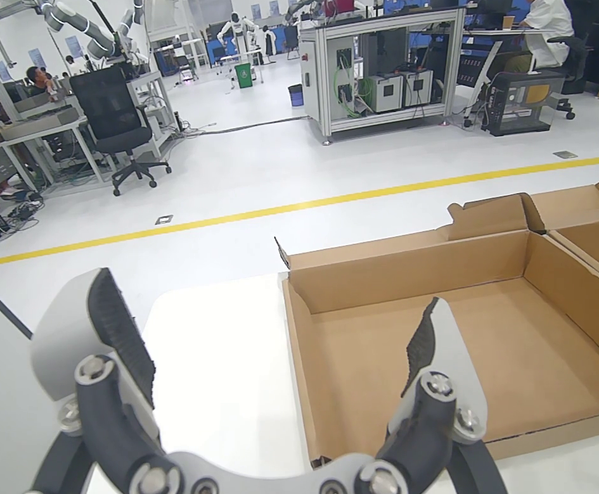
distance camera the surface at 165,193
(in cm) Around 271.1 centimeters
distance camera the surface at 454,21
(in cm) Around 276.3 centimeters
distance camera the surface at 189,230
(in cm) Around 211.1 centimeters
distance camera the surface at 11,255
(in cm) Around 221.1 centimeters
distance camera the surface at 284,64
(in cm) Around 626.6 centimeters
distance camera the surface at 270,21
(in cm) Around 591.3 centimeters
